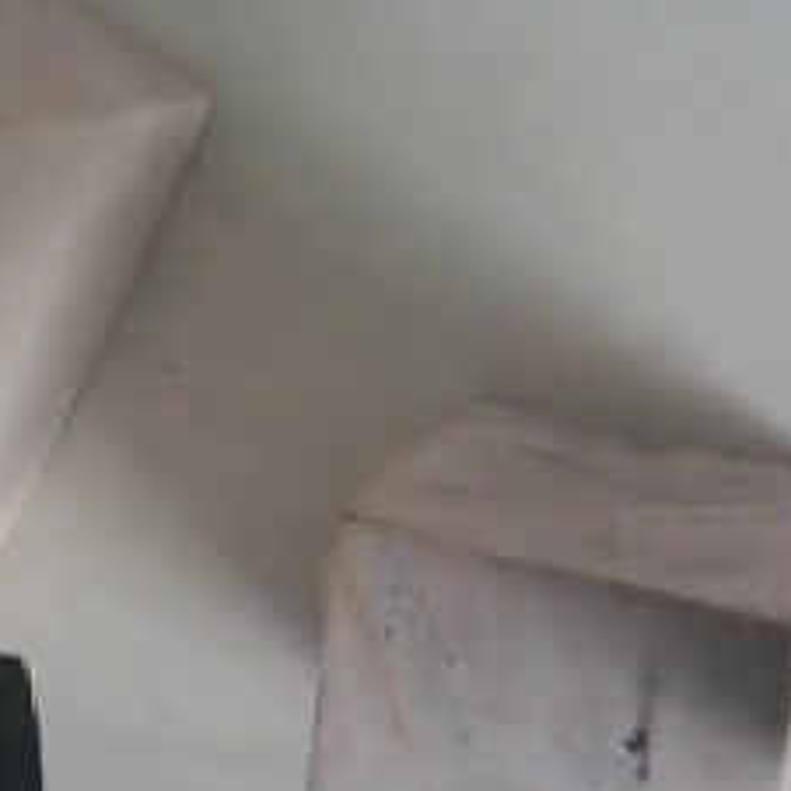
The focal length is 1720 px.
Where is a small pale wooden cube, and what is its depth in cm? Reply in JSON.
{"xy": [565, 607], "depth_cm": 13.5}
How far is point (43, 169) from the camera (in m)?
0.153
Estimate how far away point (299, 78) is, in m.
0.176
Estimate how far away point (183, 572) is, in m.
0.191
